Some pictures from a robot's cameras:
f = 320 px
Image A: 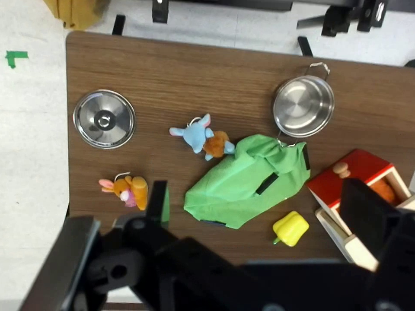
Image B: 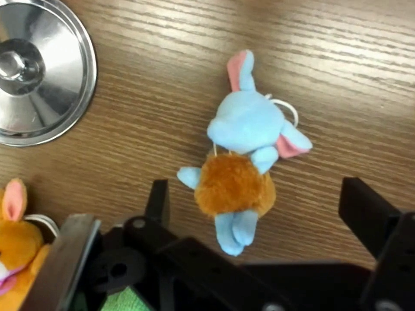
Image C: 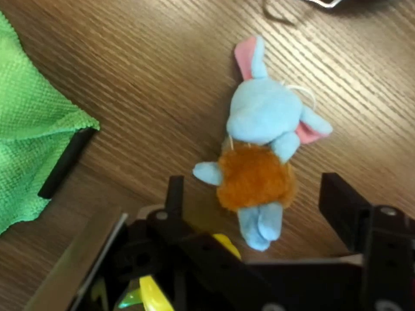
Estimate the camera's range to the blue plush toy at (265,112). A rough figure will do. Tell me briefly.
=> 158 millimeters or so.
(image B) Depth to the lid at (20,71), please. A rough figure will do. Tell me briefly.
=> The depth is 199 millimeters.
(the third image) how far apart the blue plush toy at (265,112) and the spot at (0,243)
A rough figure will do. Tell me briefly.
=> Close to 176 millimeters.
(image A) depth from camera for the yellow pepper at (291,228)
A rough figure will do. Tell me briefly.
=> Estimated at 602 millimeters.
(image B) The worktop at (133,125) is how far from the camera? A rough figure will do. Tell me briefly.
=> It's about 203 millimeters away.
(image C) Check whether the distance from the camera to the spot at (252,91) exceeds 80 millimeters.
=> Yes.
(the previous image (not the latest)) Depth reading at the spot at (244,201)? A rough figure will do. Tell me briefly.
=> 168 millimeters or so.
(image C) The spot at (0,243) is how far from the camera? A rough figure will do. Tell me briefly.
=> About 192 millimeters from the camera.
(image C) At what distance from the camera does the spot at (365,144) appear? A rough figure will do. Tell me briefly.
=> The camera is 200 millimeters from the spot at (365,144).
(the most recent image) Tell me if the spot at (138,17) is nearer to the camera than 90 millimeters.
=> No.
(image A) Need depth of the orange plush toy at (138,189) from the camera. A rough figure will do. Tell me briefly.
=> Its depth is about 528 millimeters.
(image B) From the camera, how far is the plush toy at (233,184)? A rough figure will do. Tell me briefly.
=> Approximately 169 millimeters.
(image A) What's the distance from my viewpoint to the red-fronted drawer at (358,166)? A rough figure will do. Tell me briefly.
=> Estimated at 555 millimeters.
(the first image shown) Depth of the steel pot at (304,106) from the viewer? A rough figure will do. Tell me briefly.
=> It's about 533 millimeters away.
